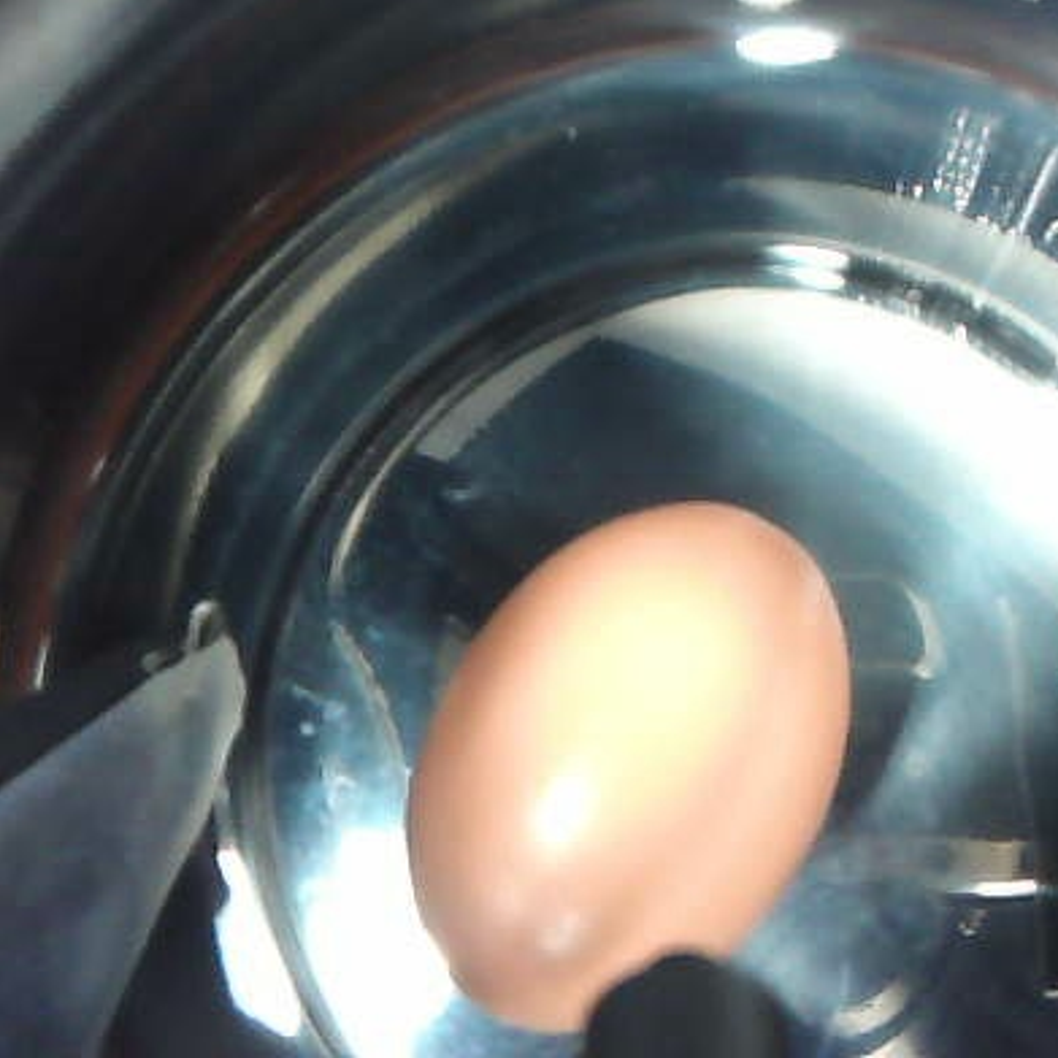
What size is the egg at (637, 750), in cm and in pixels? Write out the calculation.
Real size ~ 5.7 cm
Opposite edges: (471, 1000), (783, 532)
Apparent size = sqrt((783 - 471)**2 + (1000 - 532)**2) = 562 px
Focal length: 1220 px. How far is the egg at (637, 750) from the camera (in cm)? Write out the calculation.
Distance from the camera = focal length * real size / apparent size = 1220 * 5.7 / 562 = 12.4 cm
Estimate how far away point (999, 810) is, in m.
0.169
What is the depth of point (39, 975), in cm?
9.5
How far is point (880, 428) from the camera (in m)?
0.181
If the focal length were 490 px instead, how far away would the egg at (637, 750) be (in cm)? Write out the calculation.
Distance from the camera = focal length * real size / apparent size = 490 * 5.7 / 562 = 5.0 cm
